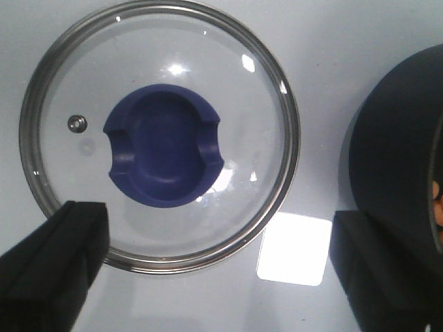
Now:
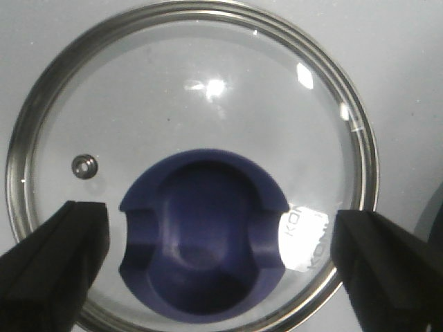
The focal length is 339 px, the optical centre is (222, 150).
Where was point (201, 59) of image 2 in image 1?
[154, 41]
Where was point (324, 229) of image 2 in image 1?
[269, 161]
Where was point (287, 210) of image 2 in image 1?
[220, 120]
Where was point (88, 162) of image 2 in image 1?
[80, 120]
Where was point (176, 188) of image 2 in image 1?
[141, 117]
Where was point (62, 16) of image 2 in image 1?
[48, 22]
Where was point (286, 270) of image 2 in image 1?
[245, 197]
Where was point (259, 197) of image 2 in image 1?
[198, 115]
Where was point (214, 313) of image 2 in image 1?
[179, 200]
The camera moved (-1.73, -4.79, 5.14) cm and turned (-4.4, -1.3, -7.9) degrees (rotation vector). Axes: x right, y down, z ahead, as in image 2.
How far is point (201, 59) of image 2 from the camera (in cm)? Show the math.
Match in image 1: (154, 41)
Lens distortion: small
Without the rotation = (154, 41) rotated by (4.4, 1.3, 7.9) degrees = (178, 4)
Shift in y = 4 - 59 = -55 px
Pixels from centre = 4 - 150 = -146 px
Depth = (focal length × move down - pixels from centre × move ahead) / shift = (339 × (-4.79) - (-146) × 5.14) / (-55) = (-1623.81 - (-750.44)) / (-55) = -873.37 / (-55) = 15.9 cm
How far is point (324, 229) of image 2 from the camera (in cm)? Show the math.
Match in image 1: (269, 161)
Lens distortion: small
Without the rotation = (269, 161) rotated by (4.4, 1.3, 7.9) degrees = (277, 142)
Shift in y = 142 - 229 = -87 px
Pixels from centre = 142 - 150 = -8 px
Depth = (focal length × move down - pixels from centre × move ahead) / shift = (339 × (-4.79) - (-8) × 5.14) / (-87) = (-1623.81 - (-41.12)) / (-87) = -1582.69 / (-87) = 18.2 cm
